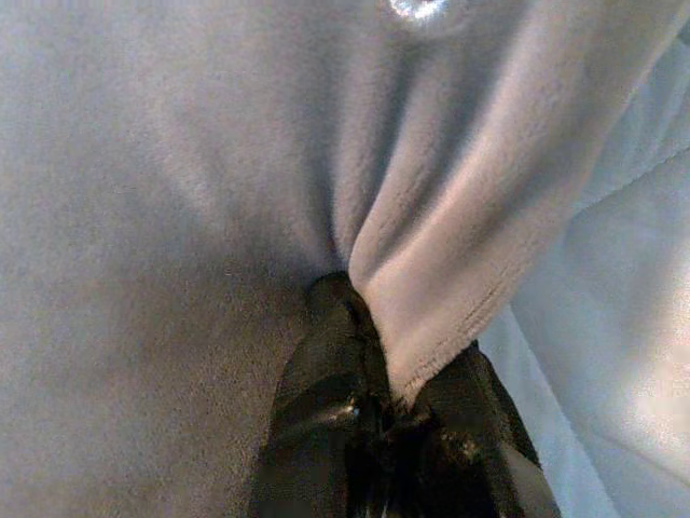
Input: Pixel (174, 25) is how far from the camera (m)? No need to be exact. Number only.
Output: 0.07
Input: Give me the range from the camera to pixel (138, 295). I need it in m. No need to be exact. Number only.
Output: 0.08
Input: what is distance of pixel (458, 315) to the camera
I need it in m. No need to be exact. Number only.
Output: 0.06
